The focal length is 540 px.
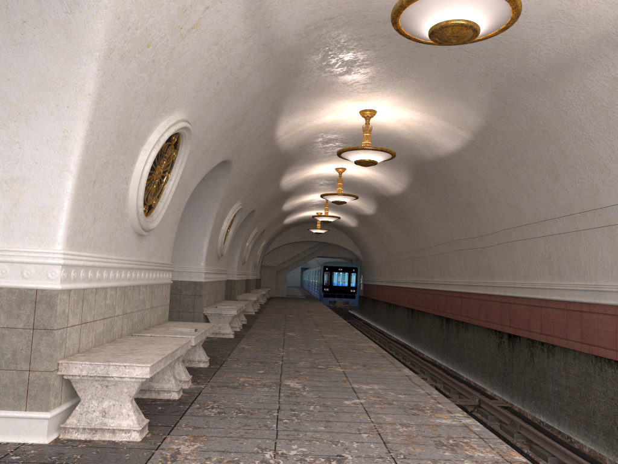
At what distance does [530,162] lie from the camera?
7.85 meters

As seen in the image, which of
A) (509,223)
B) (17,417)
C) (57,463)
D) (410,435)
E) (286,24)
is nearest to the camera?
(57,463)

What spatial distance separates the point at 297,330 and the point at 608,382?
6.17 meters

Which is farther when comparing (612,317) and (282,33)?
(612,317)

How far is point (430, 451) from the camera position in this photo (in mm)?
3622

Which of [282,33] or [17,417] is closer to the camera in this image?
[17,417]

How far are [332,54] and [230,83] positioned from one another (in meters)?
1.52

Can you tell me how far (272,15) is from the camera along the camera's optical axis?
4962mm

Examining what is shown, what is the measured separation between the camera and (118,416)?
357 centimetres

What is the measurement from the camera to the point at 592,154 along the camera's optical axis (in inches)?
256

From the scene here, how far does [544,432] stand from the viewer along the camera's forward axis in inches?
312

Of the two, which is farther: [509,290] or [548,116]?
[509,290]

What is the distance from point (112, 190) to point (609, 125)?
5.25 m

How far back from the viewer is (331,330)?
11.7 metres

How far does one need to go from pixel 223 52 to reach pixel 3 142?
218 centimetres

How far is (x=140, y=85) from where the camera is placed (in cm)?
402

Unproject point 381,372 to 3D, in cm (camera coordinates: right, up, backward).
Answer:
(91, -175, -666)

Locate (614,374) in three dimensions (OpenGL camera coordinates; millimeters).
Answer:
(3877, -1803, -6789)

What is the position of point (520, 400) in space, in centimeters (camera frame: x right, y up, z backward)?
(373, -296, -943)

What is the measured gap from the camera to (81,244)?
12.6 feet

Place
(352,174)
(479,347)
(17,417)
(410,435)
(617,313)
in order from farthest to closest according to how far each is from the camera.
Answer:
(352,174)
(479,347)
(617,313)
(410,435)
(17,417)

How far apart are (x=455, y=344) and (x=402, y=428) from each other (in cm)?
954

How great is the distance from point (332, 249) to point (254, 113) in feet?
77.9
